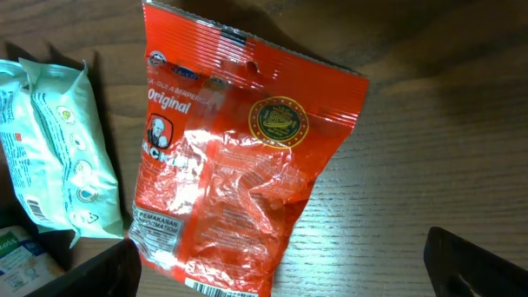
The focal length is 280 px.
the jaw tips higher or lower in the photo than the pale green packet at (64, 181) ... Lower.
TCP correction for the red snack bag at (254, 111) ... 0.011 meters to the left; 0.034 meters up.
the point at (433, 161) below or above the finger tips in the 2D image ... Above.
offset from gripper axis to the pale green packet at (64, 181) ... 0.144 meters to the left; 0.024 meters down.
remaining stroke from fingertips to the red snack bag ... 0.060 meters.
